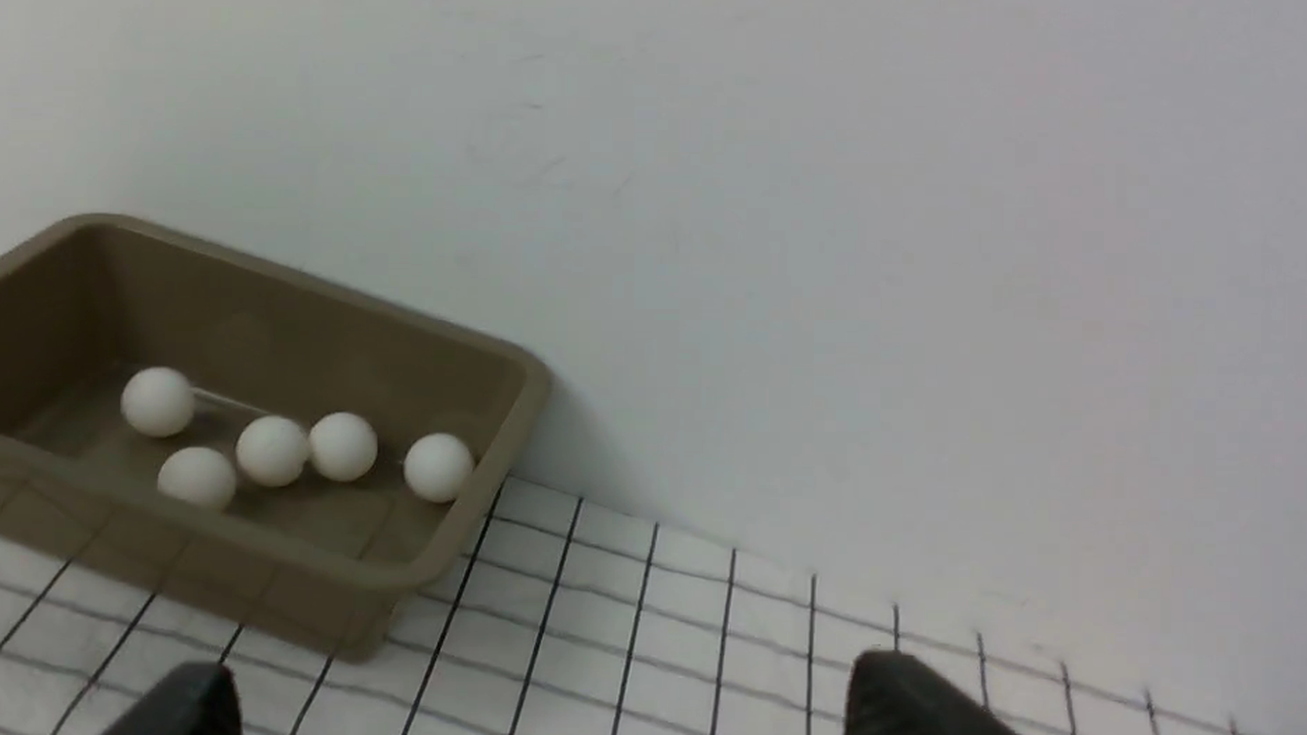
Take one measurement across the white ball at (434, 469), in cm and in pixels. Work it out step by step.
Physical size ≈ 3.5 cm
Edge pixels: (419, 495), (454, 438)
Apparent size = √((454 − 419)² + (495 − 438)²) = 67 px
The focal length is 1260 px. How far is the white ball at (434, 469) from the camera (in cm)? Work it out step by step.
Distance from the camera = focal length × physical size ÷ apparent size = 1260 × 3.5 ÷ 67 = 65.8 cm
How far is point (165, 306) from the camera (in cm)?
74.1
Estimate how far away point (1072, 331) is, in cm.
61.1
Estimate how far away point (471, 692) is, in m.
0.569
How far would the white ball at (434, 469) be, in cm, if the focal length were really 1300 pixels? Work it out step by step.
Distance from the camera = focal length × physical size ÷ apparent size = 1300 × 3.5 ÷ 67 = 67.9 cm
